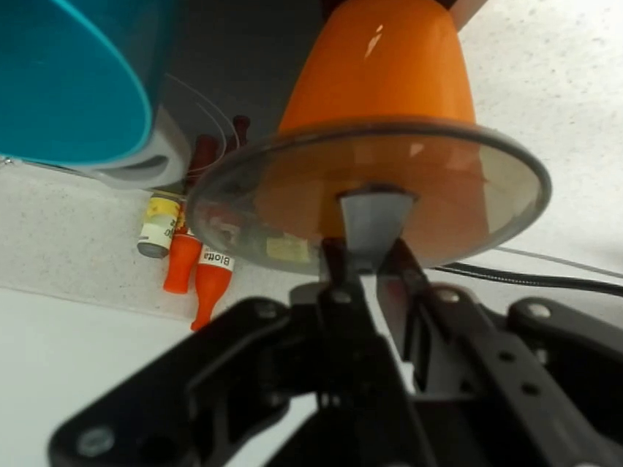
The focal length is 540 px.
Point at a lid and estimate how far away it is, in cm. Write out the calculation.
Position in the image: (264, 206)
Opposite edges: (187, 206), (550, 185)
Apparent size = √((550 − 187)² + (206 − 185)²) = 364 px
Real size ≈ 9.7 cm
Depth = focal length × real size / apparent size = 540 × 9.7 / 364 = 14.4 cm
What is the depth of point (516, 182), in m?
0.14
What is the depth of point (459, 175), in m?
0.13
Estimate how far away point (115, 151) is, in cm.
15.9
